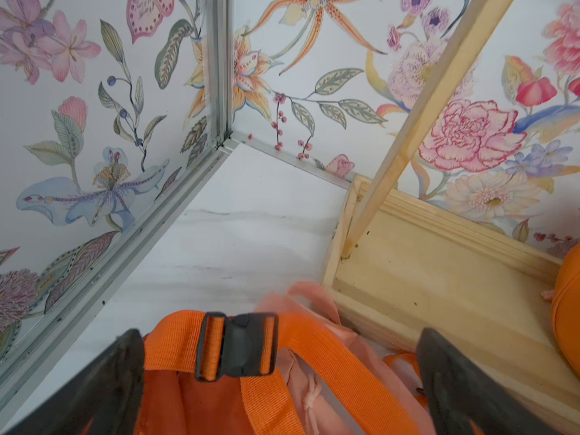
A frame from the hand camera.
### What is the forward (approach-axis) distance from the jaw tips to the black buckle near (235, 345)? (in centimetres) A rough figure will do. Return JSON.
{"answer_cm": 7}

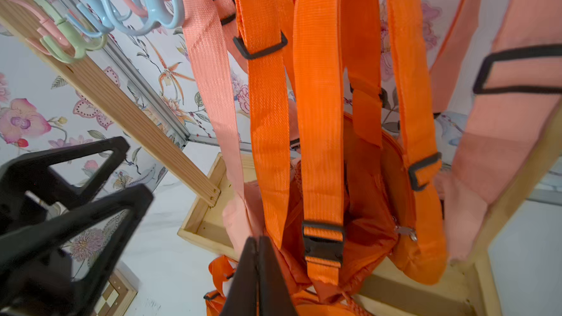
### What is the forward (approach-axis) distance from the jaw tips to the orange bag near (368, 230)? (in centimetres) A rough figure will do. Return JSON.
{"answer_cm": 18}

